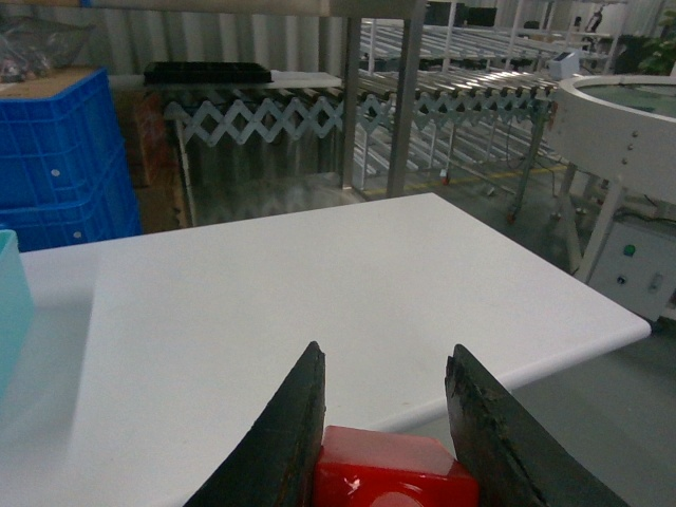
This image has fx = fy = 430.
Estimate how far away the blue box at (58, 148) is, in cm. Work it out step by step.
True size ≈ 16.2 cm
Endpoints: (53, 95), (64, 202)
Apparent size = √((64 − 53)² + (202 − 95)²) = 108 px
Depth = focal length × true size ÷ apparent size = 430 × 16.2 ÷ 108 = 64.5 cm
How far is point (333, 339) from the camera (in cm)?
50.6
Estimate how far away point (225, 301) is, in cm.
55.8
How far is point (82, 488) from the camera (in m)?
0.339
